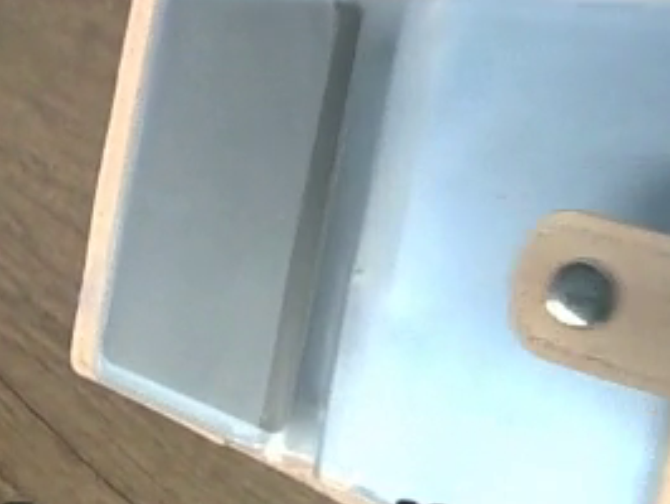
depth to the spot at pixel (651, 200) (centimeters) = 16
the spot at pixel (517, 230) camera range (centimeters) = 17
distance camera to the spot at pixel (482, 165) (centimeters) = 18
